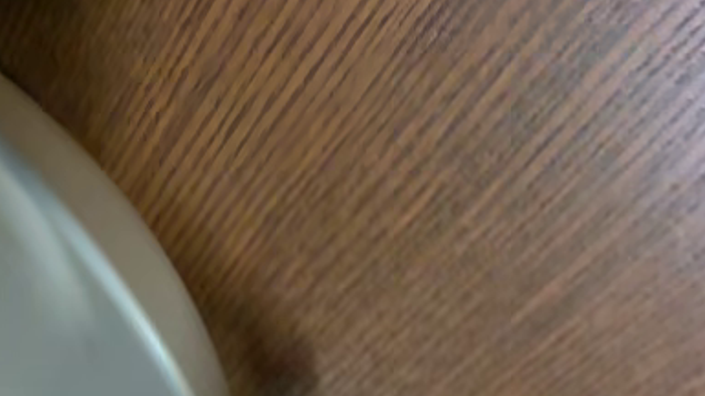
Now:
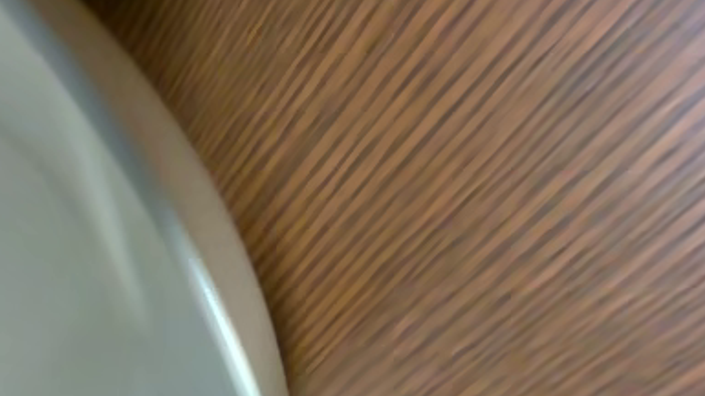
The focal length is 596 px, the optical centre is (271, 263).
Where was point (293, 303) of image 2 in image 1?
[195, 255]
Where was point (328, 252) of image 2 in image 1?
[222, 204]
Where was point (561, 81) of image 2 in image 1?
[407, 34]
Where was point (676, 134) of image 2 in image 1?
[508, 76]
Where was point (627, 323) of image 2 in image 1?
[487, 250]
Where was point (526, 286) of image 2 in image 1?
[398, 223]
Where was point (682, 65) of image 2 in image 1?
[505, 15]
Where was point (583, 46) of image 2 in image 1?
[422, 2]
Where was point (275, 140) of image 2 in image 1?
[165, 101]
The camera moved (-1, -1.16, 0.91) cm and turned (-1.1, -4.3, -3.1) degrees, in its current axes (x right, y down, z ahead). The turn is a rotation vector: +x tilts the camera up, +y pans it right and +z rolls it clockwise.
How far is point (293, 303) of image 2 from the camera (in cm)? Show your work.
In image 1: (195, 255)
Lens distortion: small
Corrected for the turn = (195, 255) rotated by (1.1, 4.3, 3.1) degrees = (241, 241)
Shift in y = 241 - 303 = -62 px
Pixels from centre = 241 - 263 = -22 px
Depth = (focal length * move down - pixels from centre * move ahead) / shift = (596 * (-1.16) - (-22) * 0.91) / (-62) = (-691.36 - (-20.02)) / (-62) = -671.34 / (-62) = 10.8 cm
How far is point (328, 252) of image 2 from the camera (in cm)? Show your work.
In image 1: (222, 204)
Lens distortion: small
Corrected for the turn = (222, 204) rotated by (1.1, 4.3, 3.1) degrees = (270, 191)
Shift in y = 191 - 252 = -61 px
Pixels from centre = 191 - 263 = -72 px
Depth = (focal length * move down - pixels from centre * move ahead) / shift = (596 * (-1.16) - (-72) * 0.91) / (-61) = (-691.36 - (-65.52)) / (-61) = -625.84 / (-61) = 10.3 cm
